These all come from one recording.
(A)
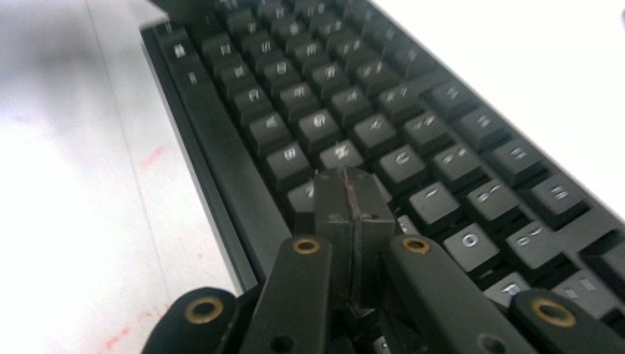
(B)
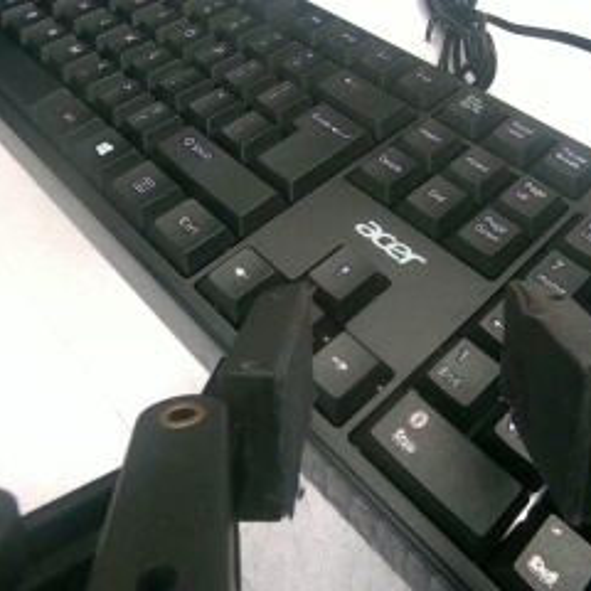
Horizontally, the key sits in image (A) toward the right.
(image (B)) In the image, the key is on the right.
